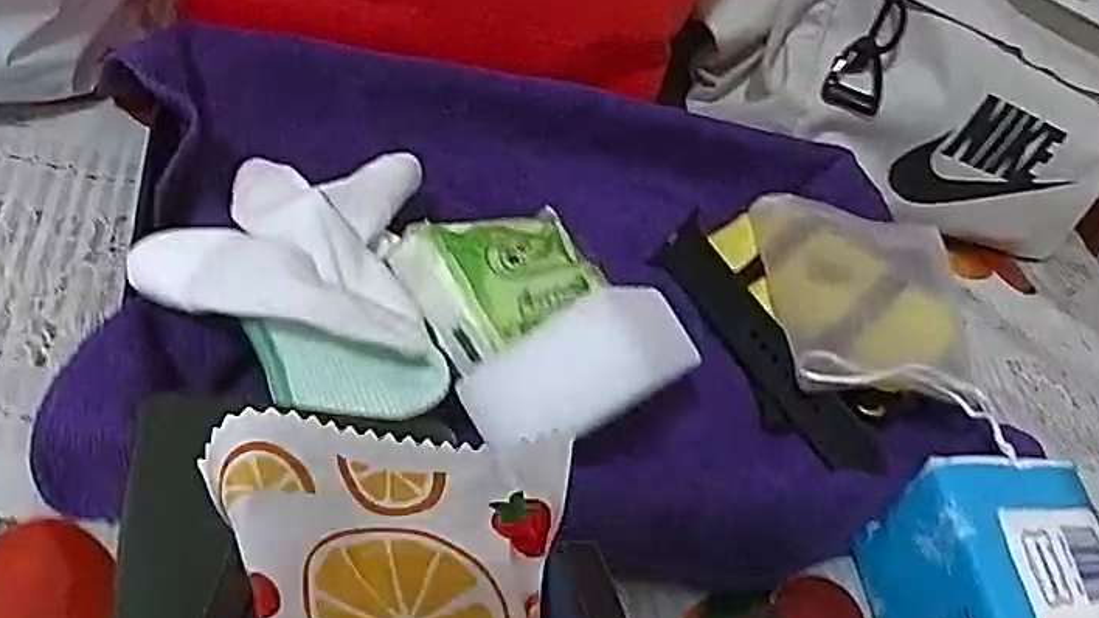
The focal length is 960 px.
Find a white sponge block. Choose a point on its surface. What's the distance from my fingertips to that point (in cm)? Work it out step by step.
Where the fingertips would meet: pixel (411, 575), depth: about 13.1 cm
White sponge block: pixel (575, 374), depth: about 24.2 cm
Forward = object depth - fingertip depth = 24.2 - 13.1 = 11.1 cm
Right of the fingertips: about 4.2 cm
Down from the fingertips: about -2.2 cm
Distance = sqrt(forward^2 + right^2 + down^2) = sqrt(11.1^2 + 4.2^2 + (-2.2)^2) = 12.1 cm
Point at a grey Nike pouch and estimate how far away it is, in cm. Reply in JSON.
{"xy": [939, 72], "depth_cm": 41.6}
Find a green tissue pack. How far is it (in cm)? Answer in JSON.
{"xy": [505, 281], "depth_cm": 29.9}
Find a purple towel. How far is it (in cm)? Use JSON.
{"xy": [582, 180], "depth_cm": 41.7}
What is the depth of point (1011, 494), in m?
0.272
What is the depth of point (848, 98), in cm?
42.4
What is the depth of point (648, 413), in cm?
32.9
